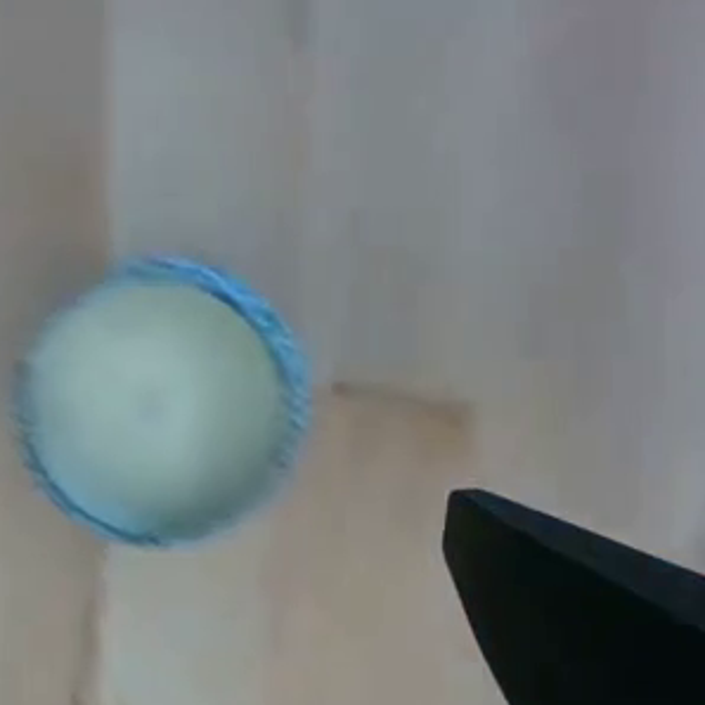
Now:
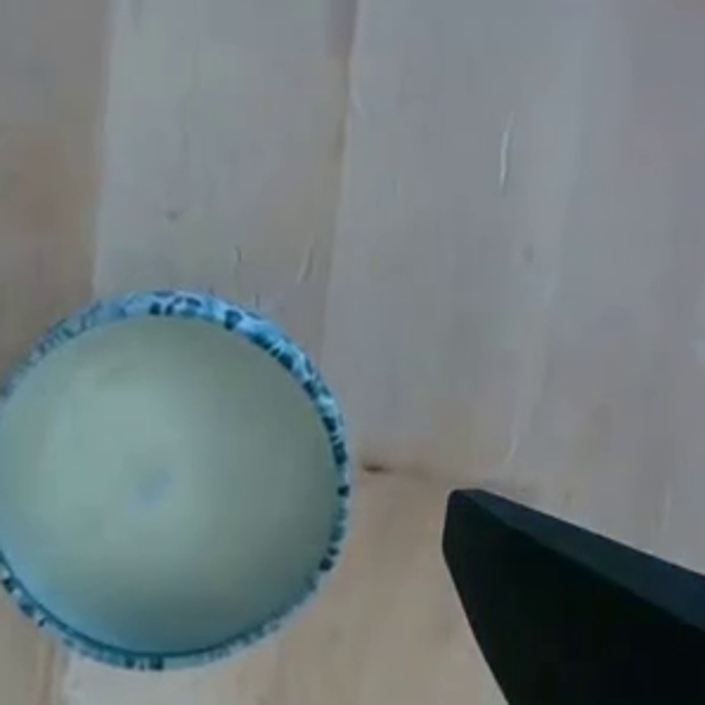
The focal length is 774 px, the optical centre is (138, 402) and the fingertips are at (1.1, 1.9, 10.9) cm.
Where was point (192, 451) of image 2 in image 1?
[181, 385]
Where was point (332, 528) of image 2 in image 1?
[284, 433]
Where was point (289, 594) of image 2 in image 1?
[255, 486]
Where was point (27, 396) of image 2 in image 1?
[55, 348]
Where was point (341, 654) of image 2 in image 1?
[315, 541]
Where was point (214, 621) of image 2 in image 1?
[203, 510]
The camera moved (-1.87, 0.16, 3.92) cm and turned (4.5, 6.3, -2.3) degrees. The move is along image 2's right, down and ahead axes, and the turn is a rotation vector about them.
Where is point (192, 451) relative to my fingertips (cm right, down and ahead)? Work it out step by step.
Same point in image 1: (181, 385)
Lens distortion: small
Without the rotation = (181, 385) rotated by (-4.5, -6.3, 2.3) degrees = (95, 446)
Shift in x = 95 − 192 = -97 px
Pixels from centre = 95 − 138 = -43 px
Depth = (focal length × move right − pixels from centre × move ahead) / shift = (774 × (-1.87) − (-43) × 3.92) / (-97) = (-1447.38 − (-168.56)) / (-97) = -1278.82 / (-97) = 13.2 cm
Right of the camera = (x − centre x) × depth / focal length = (192 − 138) × 13.2 / 774 = 0.9 cm
Down from the camera = (y − centre y) × depth / focal length = (451 − 402) × 13.2 / 774 = 0.8 cm
Offset = (right, down, depth) − fingertips = (0.9, 0.8, 13.2) − (1.1, 1.9, 10.9) = (-0.2, -1.1, 2.3) cm
Between the fingers? no
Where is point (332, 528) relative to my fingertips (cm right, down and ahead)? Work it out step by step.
Same point in image 1: (284, 433)
Lens distortion: small
Without the rotation = (284, 433) rotated by (-4.5, -6.3, 2.3) degrees = (195, 497)
Shift in x = 195 − 332 = -137 px
Pixels from centre = 195 − 138 = 57 px
Depth = (focal length × move right − pixels from centre × move ahead) / shift = (774 × (-1.87) − 57 × 3.92) / (-137) = (-1447.38 − 223.44) / (-137) = -1670.82 / (-137) = 12.2 cm
Right of the camera = (x − centre x) × depth / focal length = (332 − 138) × 12.2 / 774 = 3.1 cm
Down from the camera = (y − centre y) × depth / focal length = (528 − 402) × 12.2 / 774 = 2.0 cm
Offset = (right, down, depth) − fingertips = (3.1, 2.0, 12.2) − (1.1, 1.9, 10.9) = (2.0, 0.1, 1.3) cm
Between the fingers? maybe
